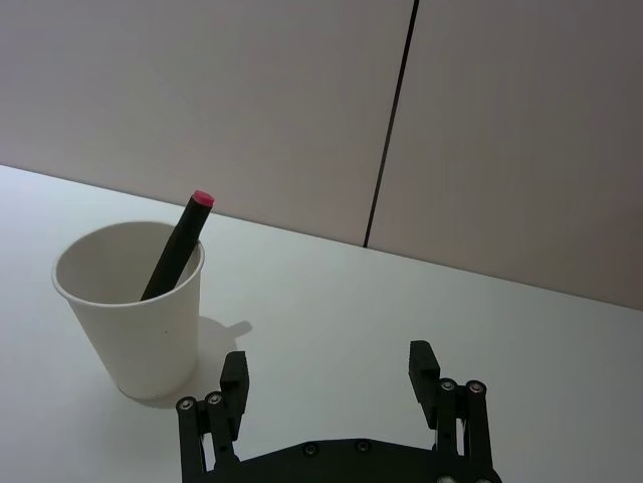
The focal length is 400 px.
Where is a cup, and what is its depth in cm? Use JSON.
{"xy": [144, 341], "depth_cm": 26.7}
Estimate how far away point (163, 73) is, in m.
0.425
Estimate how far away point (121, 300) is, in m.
0.308
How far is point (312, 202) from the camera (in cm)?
47.8
